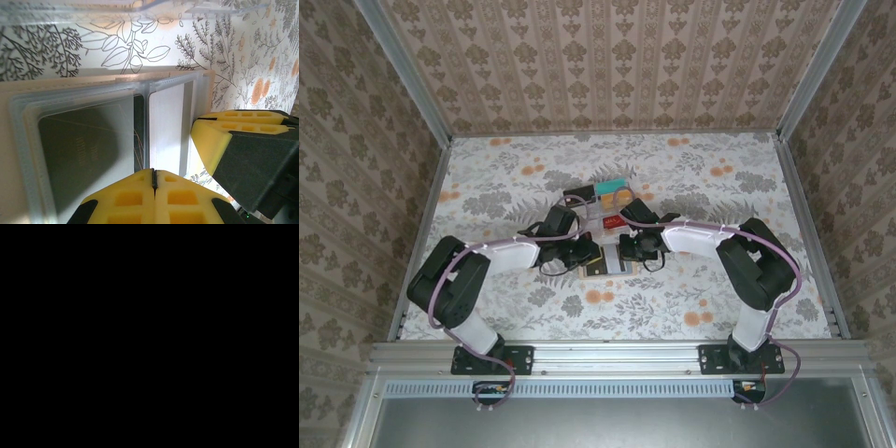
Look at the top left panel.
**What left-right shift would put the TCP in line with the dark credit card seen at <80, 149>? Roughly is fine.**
4 cm left

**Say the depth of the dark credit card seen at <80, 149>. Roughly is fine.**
9 cm

